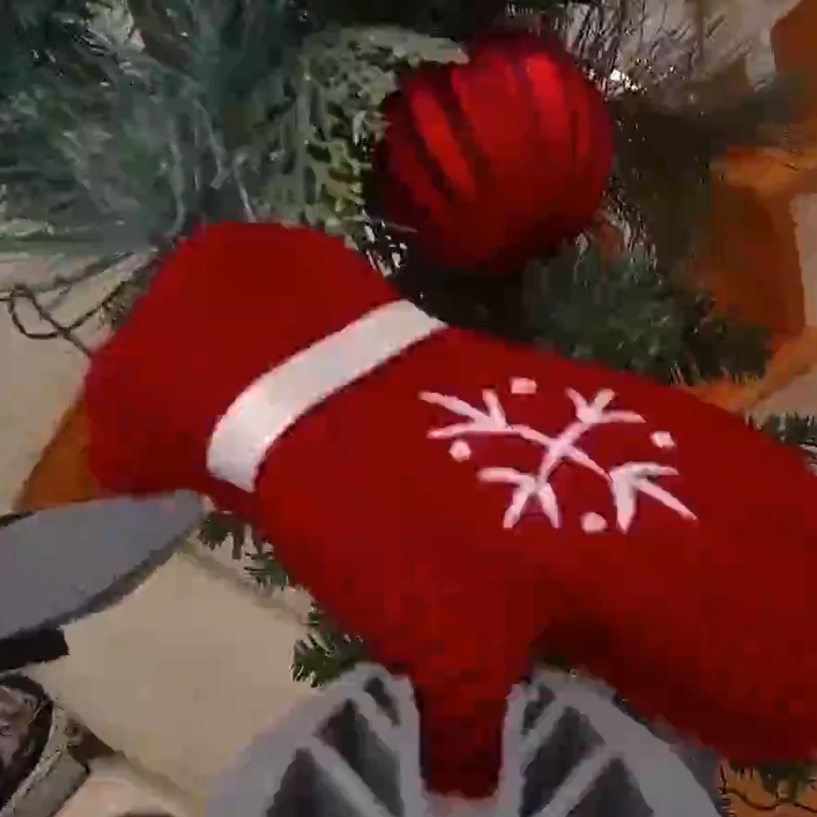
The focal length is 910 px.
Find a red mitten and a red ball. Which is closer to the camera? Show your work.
Red mitten: pixel (487, 504), depth ≈ 11.1 cm
Red ball: pixel (495, 150), depth ≈ 26.0 cm
Depths: 11.1 < 26.0
Closer to the camera: red mitten
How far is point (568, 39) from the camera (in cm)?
29.0
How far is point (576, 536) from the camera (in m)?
0.106
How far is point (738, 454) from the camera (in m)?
0.118
